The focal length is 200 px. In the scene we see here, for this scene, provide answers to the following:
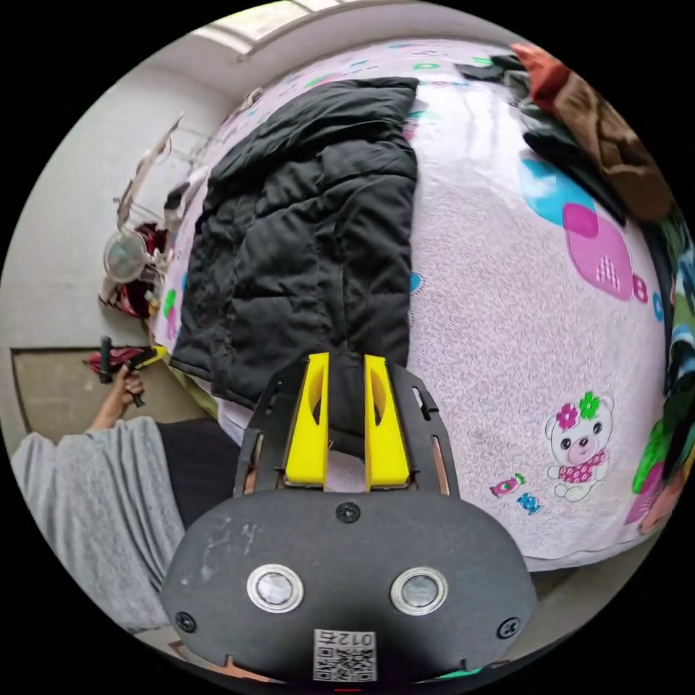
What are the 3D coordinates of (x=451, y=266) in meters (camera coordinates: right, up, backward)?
(0.208, 0.183, -0.362)

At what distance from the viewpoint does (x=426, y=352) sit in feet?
1.277

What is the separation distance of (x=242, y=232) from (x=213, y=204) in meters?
0.397

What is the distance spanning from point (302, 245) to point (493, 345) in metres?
0.472

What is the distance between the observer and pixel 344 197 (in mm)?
371

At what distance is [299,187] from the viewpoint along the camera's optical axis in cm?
42.5

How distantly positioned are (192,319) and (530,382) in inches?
46.48

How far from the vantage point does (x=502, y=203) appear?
296mm

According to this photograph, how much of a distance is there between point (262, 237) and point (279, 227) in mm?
61

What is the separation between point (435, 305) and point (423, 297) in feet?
0.099

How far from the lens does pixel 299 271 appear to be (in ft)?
1.482

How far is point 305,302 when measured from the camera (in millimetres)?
447

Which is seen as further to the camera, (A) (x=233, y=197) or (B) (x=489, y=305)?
(A) (x=233, y=197)

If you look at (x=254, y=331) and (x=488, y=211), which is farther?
(x=254, y=331)

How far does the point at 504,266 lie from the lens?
313 mm

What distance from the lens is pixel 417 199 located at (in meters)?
0.385

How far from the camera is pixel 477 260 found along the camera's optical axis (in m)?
0.337

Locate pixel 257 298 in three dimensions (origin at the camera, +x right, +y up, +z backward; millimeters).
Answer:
(-243, 151, -496)

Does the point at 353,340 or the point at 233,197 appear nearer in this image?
the point at 353,340

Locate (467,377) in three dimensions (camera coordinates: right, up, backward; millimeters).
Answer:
(227, -41, -353)

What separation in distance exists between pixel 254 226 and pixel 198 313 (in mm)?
483
